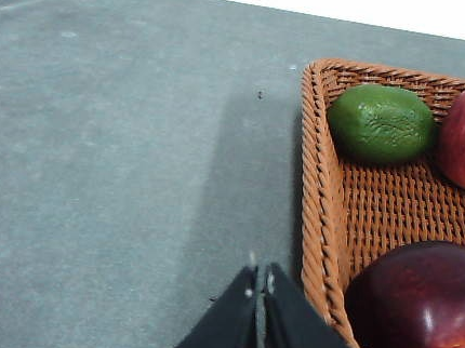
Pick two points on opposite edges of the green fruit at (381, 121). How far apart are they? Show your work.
True size ≈ 5.6 cm
Edges: (381, 85), (381, 163)
Size in the image = 163 − 85 = 78 px
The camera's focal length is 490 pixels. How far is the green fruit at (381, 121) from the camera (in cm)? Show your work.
Depth = focal length × true size / size in the image = 490 × 5.6 / 78 = 35.2 cm
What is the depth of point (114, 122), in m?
0.393
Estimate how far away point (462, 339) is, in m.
0.187
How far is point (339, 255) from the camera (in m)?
0.235
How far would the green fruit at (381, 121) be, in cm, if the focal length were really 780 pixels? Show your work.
Depth = focal length × true size / size in the image = 780 × 5.6 / 78 = 56.0 cm
